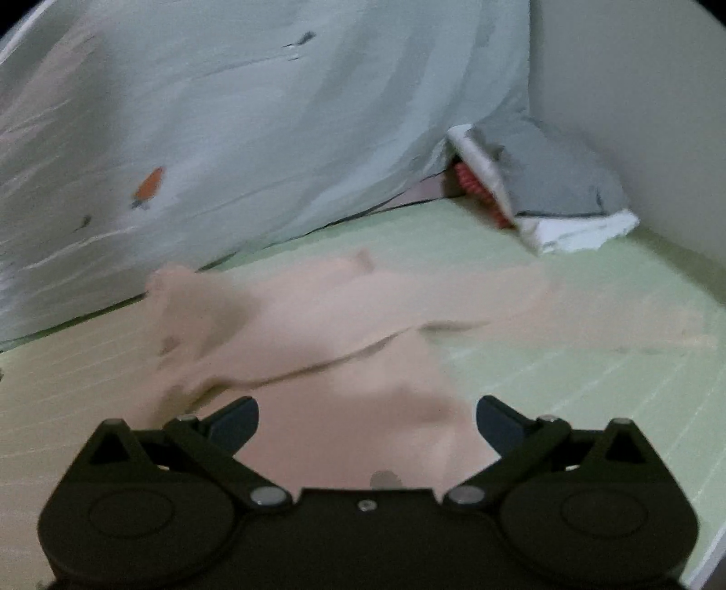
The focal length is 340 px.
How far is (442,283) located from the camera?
1.293 ft

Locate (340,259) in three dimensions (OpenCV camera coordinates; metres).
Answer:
(-0.048, -0.081, 0.477)

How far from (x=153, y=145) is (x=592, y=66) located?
775 millimetres

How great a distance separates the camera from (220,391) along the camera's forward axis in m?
0.286

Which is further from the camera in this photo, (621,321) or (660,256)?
(660,256)

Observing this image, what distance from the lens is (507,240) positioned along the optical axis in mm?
476

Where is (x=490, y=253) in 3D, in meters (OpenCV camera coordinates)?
(0.161, -0.089, 0.449)

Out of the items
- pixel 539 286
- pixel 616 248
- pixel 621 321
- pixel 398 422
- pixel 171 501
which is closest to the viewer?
pixel 171 501

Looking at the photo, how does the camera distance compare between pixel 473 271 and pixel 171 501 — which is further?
pixel 473 271

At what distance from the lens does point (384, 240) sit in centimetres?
52.1

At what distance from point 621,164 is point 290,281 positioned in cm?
62.8

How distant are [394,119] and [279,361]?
0.444 meters

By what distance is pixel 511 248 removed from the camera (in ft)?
1.499

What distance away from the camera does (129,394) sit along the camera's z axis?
0.296 meters

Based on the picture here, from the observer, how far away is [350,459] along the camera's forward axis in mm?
220

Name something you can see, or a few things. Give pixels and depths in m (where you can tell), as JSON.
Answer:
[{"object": "green checked mat", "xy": [567, 377], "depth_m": 0.253}, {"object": "wall", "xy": [635, 100]}, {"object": "pale pink garment", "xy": [345, 336], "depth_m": 0.332}]

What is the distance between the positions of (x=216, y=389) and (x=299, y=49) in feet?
1.501

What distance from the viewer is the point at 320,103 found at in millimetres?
433
